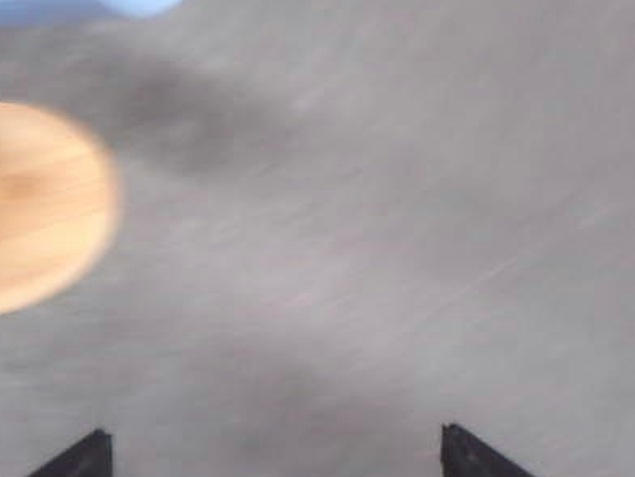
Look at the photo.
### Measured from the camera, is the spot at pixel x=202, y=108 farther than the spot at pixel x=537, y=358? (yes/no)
yes

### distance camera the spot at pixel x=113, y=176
approximately 45.6 centimetres

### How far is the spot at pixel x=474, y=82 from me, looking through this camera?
approximately 55.9 centimetres

